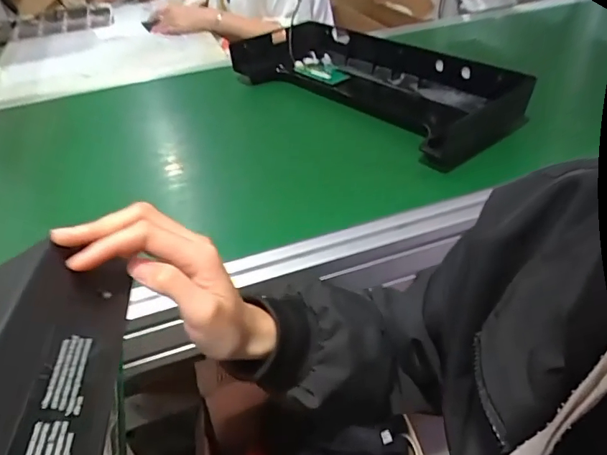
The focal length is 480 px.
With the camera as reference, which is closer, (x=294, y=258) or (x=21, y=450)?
(x=21, y=450)

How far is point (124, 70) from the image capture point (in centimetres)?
108.4

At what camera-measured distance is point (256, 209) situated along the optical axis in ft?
2.742

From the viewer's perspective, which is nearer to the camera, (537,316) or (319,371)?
(537,316)

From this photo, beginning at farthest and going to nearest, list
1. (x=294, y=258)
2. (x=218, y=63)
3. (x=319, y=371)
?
1. (x=218, y=63)
2. (x=294, y=258)
3. (x=319, y=371)

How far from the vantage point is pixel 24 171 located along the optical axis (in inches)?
31.31

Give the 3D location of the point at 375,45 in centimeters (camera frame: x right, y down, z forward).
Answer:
(12.7, -32.3, 84.3)

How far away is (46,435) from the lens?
16.9 centimetres

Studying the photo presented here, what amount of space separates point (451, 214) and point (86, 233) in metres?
0.397

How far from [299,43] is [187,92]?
239mm

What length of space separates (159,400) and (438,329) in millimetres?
806

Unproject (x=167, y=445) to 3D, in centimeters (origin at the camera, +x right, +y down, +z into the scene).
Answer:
(-32.3, 51.7, 112.5)

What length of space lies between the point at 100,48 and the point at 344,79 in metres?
0.588

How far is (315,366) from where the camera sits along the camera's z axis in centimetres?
35.1

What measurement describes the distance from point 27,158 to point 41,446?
0.754 metres

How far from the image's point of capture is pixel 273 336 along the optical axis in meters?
0.328

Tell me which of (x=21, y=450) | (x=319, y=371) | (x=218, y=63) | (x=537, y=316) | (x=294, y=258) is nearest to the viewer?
(x=21, y=450)

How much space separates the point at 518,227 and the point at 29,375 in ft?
0.816

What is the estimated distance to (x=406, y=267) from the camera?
54.7cm

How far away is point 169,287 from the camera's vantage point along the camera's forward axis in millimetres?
271

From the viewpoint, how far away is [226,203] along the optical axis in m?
0.836

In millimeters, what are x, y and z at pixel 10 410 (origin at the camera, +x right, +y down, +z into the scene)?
(-105, 66, 170)

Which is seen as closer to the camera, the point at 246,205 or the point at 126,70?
the point at 246,205
